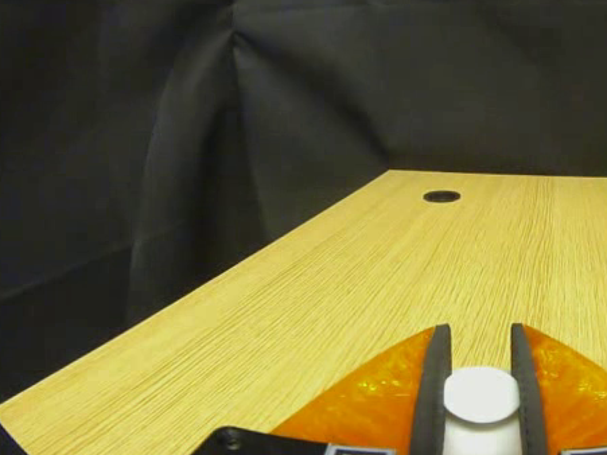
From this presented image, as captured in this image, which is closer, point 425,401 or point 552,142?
point 425,401

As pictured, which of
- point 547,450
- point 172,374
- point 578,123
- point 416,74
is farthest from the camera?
point 416,74

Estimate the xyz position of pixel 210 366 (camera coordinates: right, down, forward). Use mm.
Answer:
(-77, 115, 302)

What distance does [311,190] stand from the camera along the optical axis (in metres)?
0.827

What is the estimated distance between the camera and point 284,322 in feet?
1.165

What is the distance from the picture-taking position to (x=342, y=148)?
2.530ft

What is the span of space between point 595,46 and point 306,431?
0.659m

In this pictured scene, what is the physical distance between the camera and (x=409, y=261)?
0.444 meters

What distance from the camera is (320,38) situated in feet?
2.211

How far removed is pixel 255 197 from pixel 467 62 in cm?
48.3

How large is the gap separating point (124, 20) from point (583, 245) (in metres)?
0.676

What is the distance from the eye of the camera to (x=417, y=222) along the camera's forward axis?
0.547m

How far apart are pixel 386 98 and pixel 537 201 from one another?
32.5cm

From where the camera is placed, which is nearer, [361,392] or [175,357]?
[361,392]

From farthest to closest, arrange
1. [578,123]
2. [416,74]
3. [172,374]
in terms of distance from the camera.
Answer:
[416,74] → [578,123] → [172,374]

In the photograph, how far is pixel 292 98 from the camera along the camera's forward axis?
74.2cm

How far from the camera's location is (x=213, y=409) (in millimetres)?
257

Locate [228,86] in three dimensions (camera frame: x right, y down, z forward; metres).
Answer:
(-0.145, -0.262, 0.713)

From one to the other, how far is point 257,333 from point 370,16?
22.72 inches

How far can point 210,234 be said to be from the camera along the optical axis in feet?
2.465

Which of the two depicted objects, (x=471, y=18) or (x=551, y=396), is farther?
(x=471, y=18)

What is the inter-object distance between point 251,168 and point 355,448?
2.503 feet

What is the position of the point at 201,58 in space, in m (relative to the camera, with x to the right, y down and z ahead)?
(-0.185, -0.288, 0.642)
